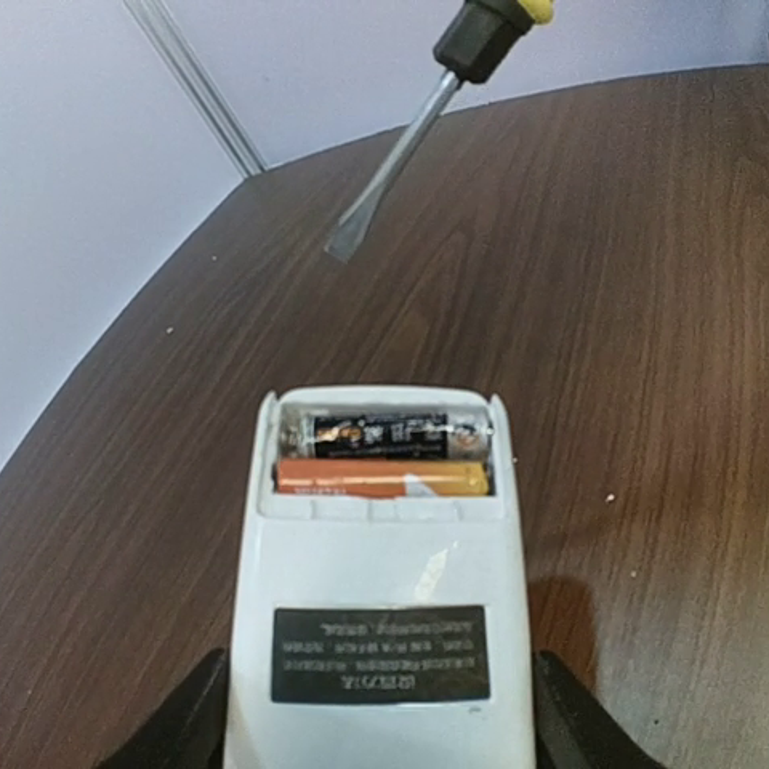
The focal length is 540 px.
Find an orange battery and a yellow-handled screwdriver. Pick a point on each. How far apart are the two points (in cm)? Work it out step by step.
Orange battery: at (380, 479), depth: about 10.8 cm
Yellow-handled screwdriver: at (486, 28), depth: about 8.7 cm
Offset in the image plane: about 9.2 cm
Depth offset = 10.8 - 8.7 = 2.1 cm
Straight-line distance = sqrt(offset in the image plane^2 + depth offset^2) = sqrt(9.2^2 + 2.1^2) = 9.4 cm
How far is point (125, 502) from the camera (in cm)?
31.2
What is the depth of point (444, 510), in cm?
10.1
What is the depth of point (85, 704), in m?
0.21
